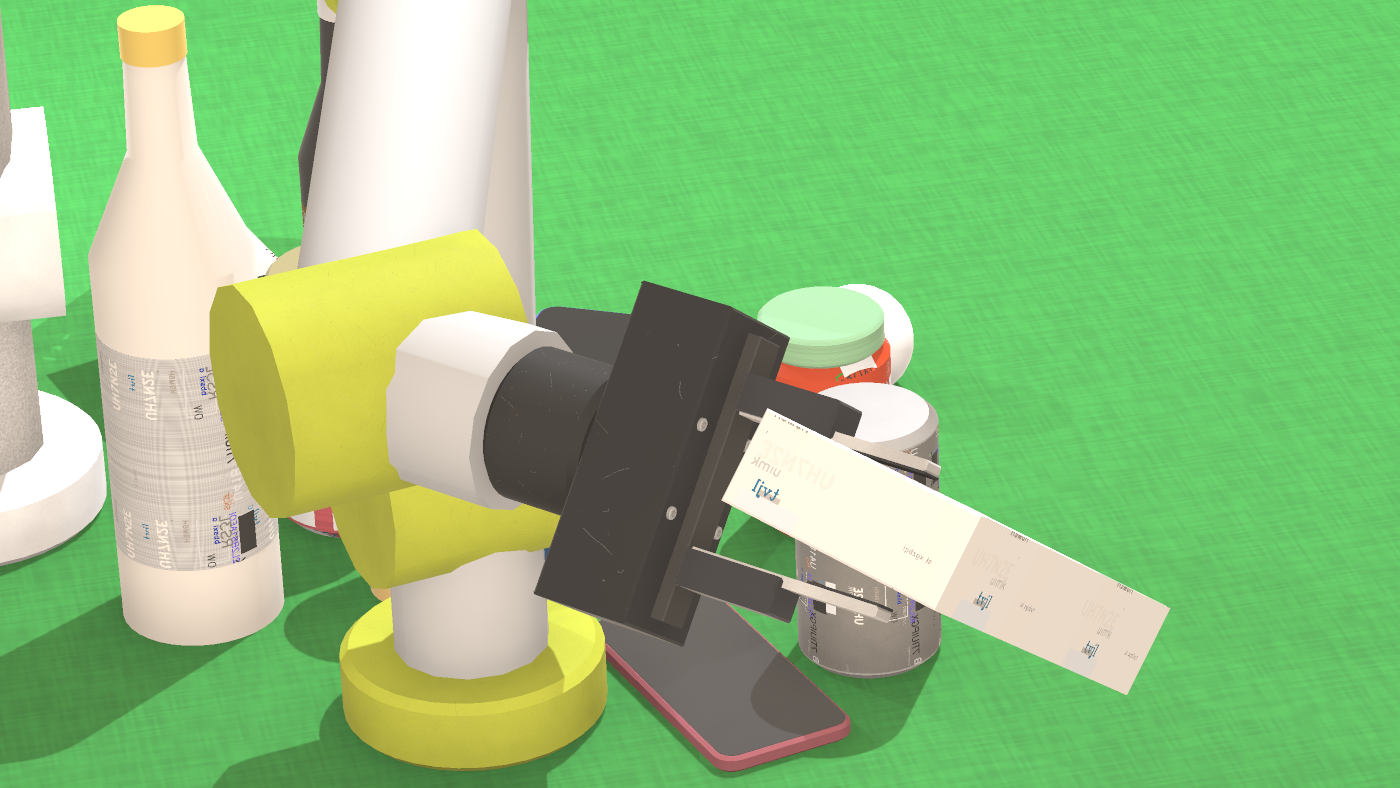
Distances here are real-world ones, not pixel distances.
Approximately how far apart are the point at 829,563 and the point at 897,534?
1.909 feet

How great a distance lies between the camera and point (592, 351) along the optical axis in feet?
8.69

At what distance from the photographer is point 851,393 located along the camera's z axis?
235.4 centimetres

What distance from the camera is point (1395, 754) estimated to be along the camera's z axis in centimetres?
229.6

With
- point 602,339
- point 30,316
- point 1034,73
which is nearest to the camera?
point 30,316

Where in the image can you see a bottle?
[161,366]

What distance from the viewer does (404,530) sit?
7.373ft

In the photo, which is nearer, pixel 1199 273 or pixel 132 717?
pixel 132 717

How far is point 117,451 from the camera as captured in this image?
2.38m

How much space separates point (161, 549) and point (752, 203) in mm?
534

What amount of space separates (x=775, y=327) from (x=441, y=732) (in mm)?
276

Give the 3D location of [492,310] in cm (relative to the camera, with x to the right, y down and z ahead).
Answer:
(-7.8, -3.1, 194.6)

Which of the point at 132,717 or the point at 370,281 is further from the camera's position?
the point at 132,717

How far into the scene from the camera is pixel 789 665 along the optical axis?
2.37 metres

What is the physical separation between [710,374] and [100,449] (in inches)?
27.93

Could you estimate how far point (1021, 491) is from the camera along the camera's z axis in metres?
2.52

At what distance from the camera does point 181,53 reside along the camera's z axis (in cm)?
230.9

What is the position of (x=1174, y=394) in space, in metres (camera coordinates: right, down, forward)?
(0.238, 0.000, 2.603)
